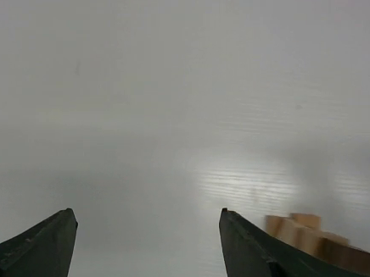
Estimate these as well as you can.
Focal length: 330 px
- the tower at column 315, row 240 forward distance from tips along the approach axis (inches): 2.1
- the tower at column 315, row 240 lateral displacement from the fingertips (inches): 5.3 to the right
